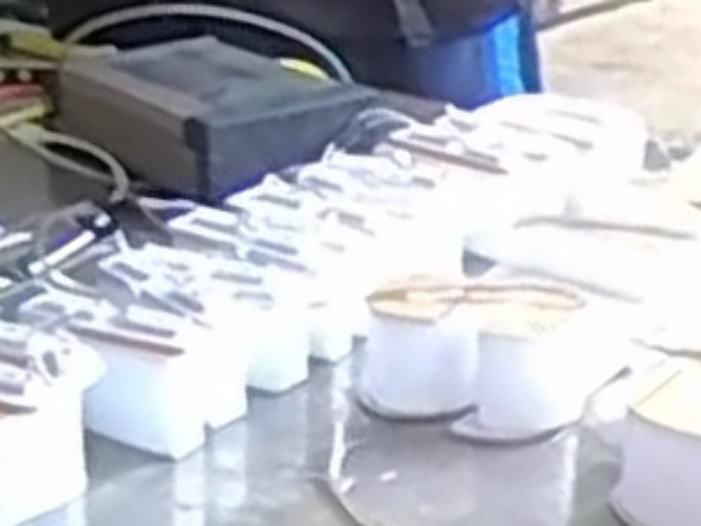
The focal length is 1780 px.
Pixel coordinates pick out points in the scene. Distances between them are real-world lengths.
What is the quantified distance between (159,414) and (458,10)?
59.2 cm

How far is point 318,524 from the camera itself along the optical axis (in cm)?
65.0

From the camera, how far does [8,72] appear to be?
115.2 centimetres

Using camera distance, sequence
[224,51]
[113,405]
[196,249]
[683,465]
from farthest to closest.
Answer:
[224,51] > [196,249] > [113,405] > [683,465]

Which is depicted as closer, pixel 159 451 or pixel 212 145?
pixel 159 451

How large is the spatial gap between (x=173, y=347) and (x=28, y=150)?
418 mm

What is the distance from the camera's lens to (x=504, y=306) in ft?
2.29

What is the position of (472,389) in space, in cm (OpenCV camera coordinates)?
(4.8, 5.0, 70.0)

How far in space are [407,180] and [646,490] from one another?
0.882 feet

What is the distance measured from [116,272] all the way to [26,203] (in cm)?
32.5

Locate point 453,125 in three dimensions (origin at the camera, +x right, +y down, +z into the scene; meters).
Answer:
(0.053, -0.071, 0.922)

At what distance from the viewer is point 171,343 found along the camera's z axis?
2.233ft

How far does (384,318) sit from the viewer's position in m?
0.70

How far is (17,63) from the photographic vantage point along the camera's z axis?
1176mm

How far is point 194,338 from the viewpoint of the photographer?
68.6 centimetres

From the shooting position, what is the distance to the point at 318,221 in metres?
0.79

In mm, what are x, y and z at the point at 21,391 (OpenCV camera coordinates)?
(-116, 45, 622)

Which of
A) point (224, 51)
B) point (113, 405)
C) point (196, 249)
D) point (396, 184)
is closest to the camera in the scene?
point (113, 405)

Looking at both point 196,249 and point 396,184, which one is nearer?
point 196,249

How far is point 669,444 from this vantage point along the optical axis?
1.988ft

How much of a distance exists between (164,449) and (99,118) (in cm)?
32.6

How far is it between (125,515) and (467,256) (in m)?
0.27
